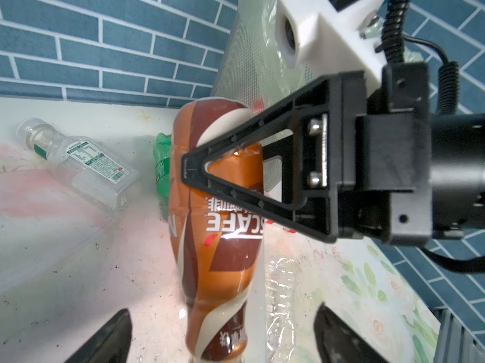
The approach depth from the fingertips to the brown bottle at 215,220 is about 0.030 m.
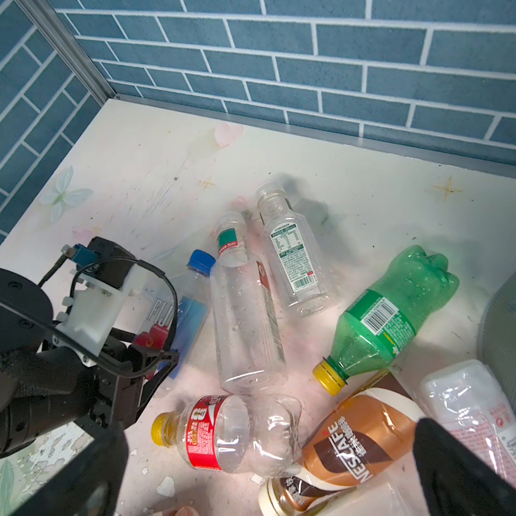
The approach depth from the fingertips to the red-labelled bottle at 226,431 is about 0.105 m.
